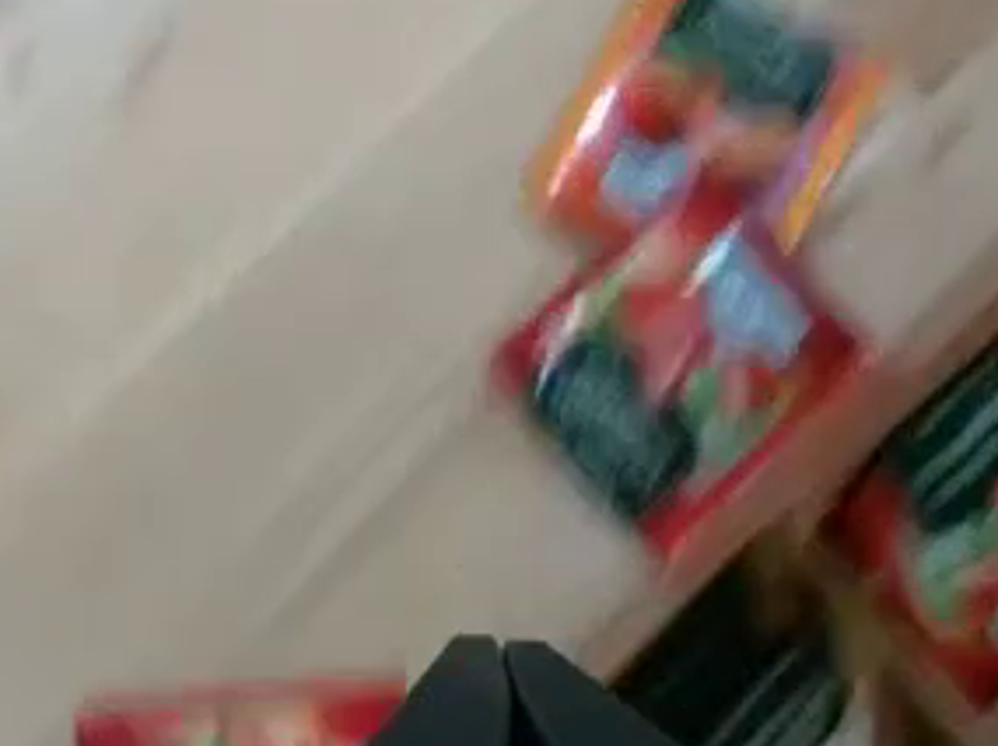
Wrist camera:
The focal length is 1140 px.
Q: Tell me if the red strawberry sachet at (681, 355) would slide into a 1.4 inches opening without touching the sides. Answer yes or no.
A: No
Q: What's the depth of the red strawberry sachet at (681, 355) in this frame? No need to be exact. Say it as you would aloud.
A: Eleven inches
